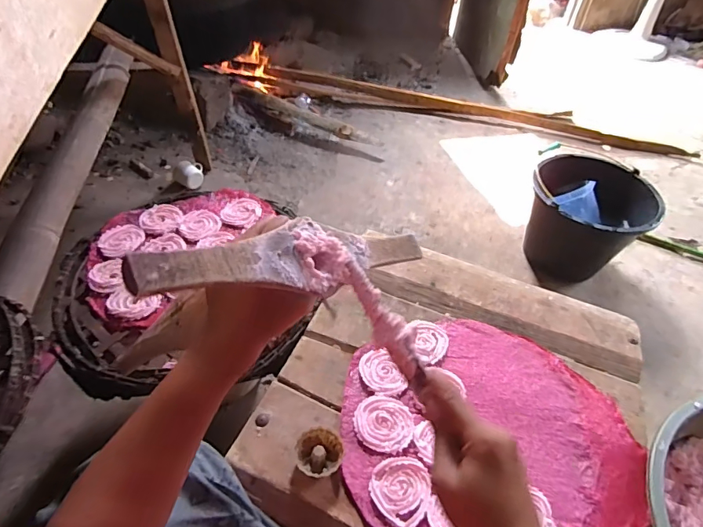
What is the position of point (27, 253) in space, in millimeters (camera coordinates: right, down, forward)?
(-533, -16, 734)

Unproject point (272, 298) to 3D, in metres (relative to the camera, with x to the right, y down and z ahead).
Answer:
(-0.065, 0.029, 0.369)

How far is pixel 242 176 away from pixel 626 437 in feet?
4.34

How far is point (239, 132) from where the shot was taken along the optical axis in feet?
5.73

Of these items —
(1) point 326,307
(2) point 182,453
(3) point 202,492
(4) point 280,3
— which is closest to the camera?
(2) point 182,453

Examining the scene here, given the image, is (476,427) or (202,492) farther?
(202,492)

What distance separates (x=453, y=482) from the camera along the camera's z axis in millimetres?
319

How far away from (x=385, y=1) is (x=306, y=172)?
1320 millimetres

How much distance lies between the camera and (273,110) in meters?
1.80

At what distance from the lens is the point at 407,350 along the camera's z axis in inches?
14.45

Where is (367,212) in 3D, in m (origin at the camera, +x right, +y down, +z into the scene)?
(0.051, -0.161, 1.424)

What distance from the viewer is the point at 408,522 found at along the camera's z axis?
520 millimetres

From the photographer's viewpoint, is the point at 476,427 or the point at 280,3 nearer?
the point at 476,427

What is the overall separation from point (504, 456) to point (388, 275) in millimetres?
499

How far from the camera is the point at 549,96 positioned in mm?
2028

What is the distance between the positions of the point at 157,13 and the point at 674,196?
1767 mm

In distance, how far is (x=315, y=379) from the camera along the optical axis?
2.126 feet

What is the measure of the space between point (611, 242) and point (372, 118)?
1064 mm

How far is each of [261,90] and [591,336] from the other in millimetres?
1609

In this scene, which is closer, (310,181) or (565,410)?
(565,410)

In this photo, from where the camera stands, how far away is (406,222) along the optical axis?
4.628ft

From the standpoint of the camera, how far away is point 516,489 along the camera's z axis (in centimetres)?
31.4

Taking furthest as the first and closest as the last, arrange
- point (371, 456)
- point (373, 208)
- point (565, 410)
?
1. point (373, 208)
2. point (565, 410)
3. point (371, 456)
